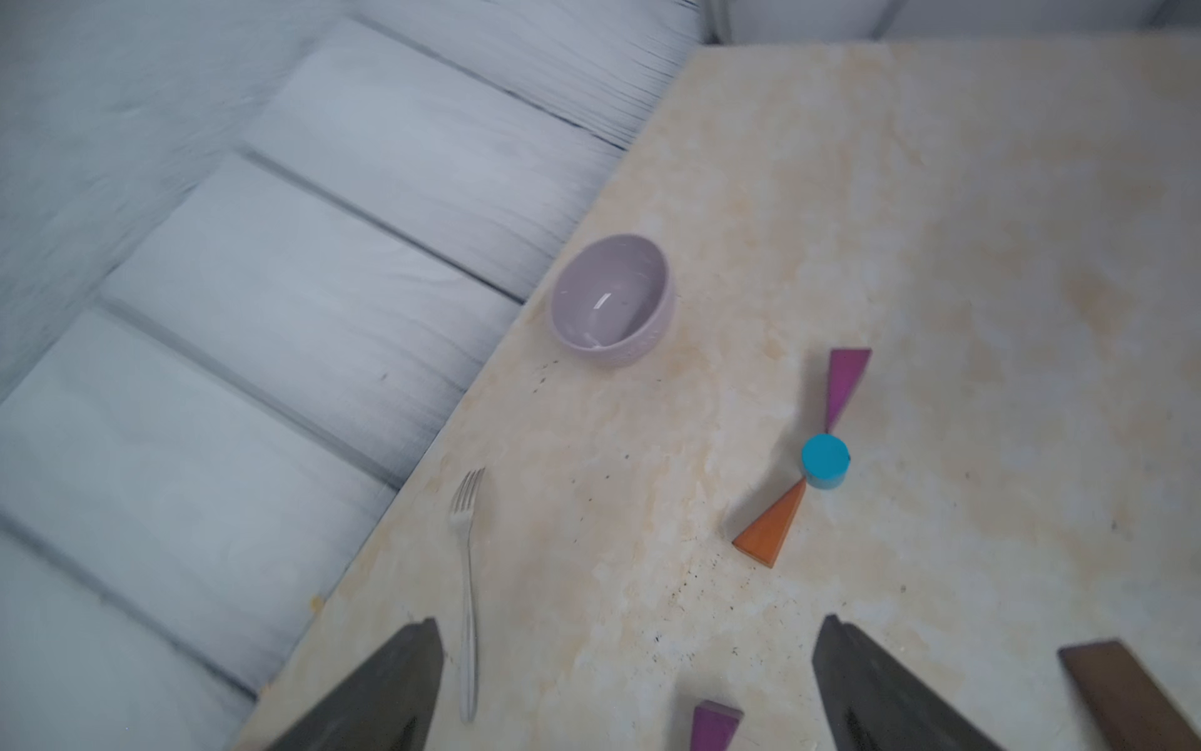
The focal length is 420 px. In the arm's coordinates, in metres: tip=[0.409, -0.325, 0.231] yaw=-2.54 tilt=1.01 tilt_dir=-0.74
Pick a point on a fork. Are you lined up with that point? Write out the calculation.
Fork: at (466, 584)
Going straight down, the gripper lands at: (729, 639)
Offset right in the image: about -0.206 m
Offset up in the image: about 0.038 m
Image right, in the arm's axes = (cos(yaw), sin(yaw)) = (cos(-2.54), sin(-2.54)) = (-0.824, -0.566)
Image up, in the arm's axes = (-sin(yaw), cos(yaw)) = (0.566, -0.824)
Move = offset right * image right + offset up * image up = -0.206 * (-0.824, -0.566) + 0.038 * (0.566, -0.824) = (0.191, 0.085) m
Goal = tip + move = (0.409, -0.325) + (0.191, 0.085) = (0.600, -0.240) m
Length of the move = sqrt(0.191^2 + 0.085^2) = 0.209 m
Lined up (within 0.02 m)? 0.209 >= 0.02, so no
